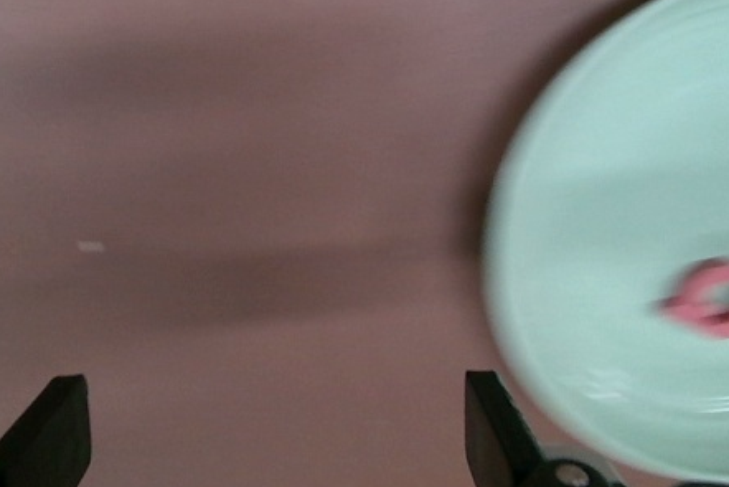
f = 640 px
Find the gripper displacement, left-right and up-down in the camera view, that aligns it with the mint green plate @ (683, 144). Answer: Right: 14.9cm; up: 5.3cm
